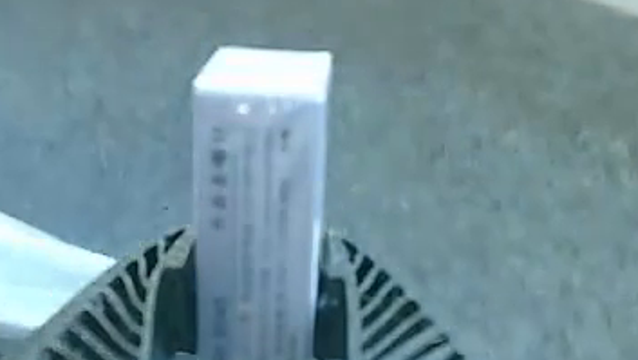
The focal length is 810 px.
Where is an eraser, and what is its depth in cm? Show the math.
Location: (257, 223)
Edges: (196, 267), (319, 273)
Size in pixels = sqrt((319 - 196)^2 + (273 - 267)^2) = 123 px
Actual size: about 1.8 cm
Depth = focal length * actual size / size in pixels = 810 * 1.8 / 123 = 11.9 cm
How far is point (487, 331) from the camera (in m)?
0.318
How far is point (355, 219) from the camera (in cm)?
35.6
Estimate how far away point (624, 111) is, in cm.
39.7
